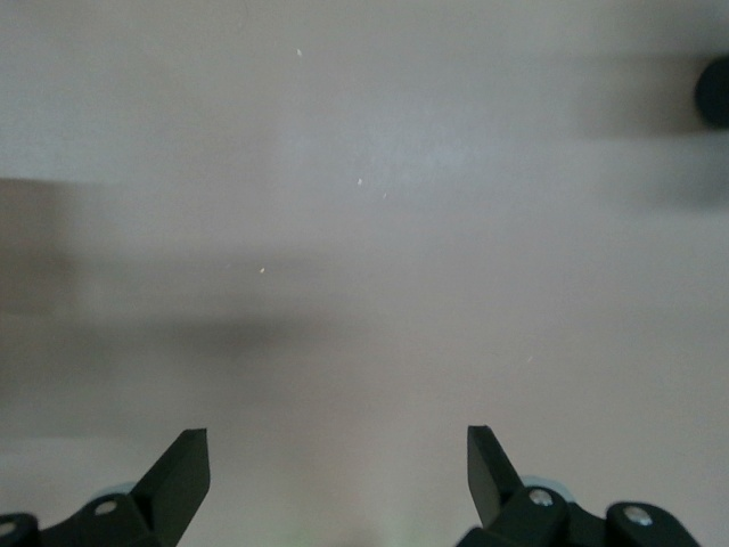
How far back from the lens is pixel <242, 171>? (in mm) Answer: 558 mm.
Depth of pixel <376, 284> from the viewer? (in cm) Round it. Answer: 59 cm.
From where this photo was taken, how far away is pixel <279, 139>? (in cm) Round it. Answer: 55 cm.
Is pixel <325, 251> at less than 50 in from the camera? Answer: Yep.
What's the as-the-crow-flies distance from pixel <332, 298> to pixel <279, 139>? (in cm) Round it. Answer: 21 cm.
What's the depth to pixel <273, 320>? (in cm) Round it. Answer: 59 cm.
